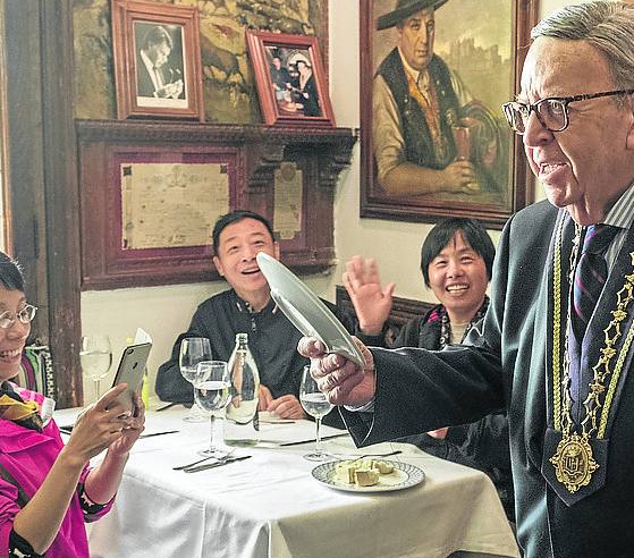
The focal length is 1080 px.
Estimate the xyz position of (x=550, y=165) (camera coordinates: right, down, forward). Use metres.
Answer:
(0.38, -0.18, 1.73)

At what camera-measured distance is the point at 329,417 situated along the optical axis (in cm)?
352

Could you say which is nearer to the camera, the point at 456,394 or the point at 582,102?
the point at 582,102

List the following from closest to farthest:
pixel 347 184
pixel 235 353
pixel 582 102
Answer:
pixel 582 102 → pixel 235 353 → pixel 347 184

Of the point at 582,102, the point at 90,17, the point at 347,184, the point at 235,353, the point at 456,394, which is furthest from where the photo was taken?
the point at 347,184

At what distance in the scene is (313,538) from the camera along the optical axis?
2.69m

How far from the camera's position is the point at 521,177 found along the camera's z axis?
4190 millimetres

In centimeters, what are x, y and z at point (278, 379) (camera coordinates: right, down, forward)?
(-15, 38, 407)

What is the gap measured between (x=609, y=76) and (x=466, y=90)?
2753mm

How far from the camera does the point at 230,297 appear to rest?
435 cm

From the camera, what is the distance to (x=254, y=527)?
2.64 meters

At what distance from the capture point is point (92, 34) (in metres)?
4.29

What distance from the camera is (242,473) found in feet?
9.83

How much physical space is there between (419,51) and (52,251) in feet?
5.66

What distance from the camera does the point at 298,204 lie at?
498 centimetres

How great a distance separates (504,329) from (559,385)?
0.73 ft

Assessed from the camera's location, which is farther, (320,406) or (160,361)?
(160,361)

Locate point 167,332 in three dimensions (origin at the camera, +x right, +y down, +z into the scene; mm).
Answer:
(-643, 232, 4634)

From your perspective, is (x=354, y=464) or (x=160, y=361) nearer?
(x=354, y=464)

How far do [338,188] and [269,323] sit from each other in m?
1.13

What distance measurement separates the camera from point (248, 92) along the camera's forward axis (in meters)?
4.77

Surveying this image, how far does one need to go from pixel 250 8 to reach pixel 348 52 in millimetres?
504

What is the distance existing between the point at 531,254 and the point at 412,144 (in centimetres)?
279
